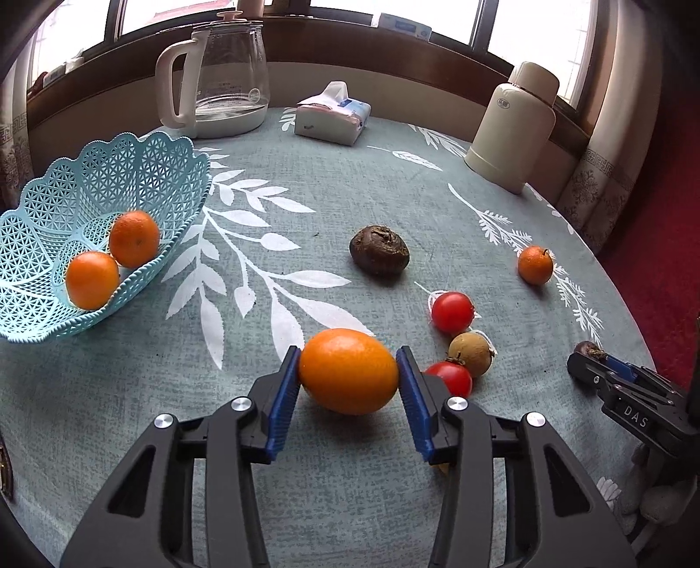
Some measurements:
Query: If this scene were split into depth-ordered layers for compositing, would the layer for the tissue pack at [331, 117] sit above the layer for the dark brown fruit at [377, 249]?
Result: no
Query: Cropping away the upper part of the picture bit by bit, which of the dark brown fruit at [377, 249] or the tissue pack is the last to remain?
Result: the dark brown fruit
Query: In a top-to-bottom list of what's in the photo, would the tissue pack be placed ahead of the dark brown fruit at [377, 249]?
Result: yes
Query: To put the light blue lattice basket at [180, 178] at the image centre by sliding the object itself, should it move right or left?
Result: right
